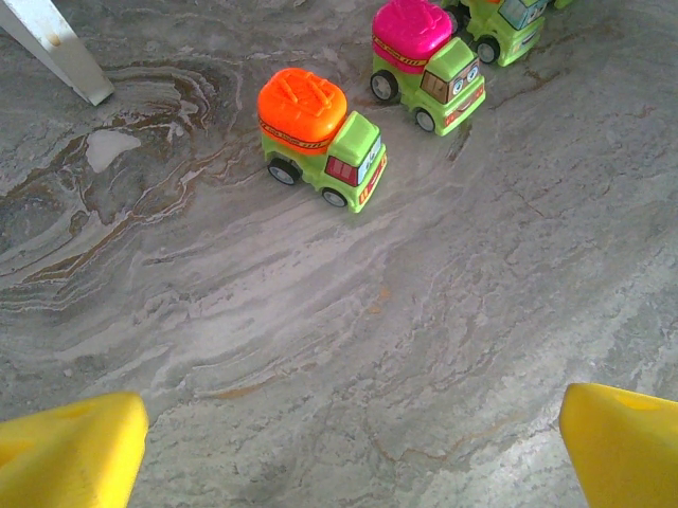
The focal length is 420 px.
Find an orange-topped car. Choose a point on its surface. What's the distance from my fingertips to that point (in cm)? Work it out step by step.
Where the fingertips would meet: at (350, 410), depth: about 9.3 cm
Orange-topped car: at (323, 147), depth: about 14.5 cm
Ahead = object depth - fingertip depth = 14.5 - 9.3 = 5.2 cm
Right of the fingertips: about -0.8 cm
Down from the fingertips: about -7.2 cm
Distance = sqrt(ahead^2 + right^2 + down^2) = sqrt(5.2^2 + (-0.8)^2 + (-7.2)^2) = 8.9 cm
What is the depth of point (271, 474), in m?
0.139
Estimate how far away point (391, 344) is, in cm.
15.4
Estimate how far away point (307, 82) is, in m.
0.143
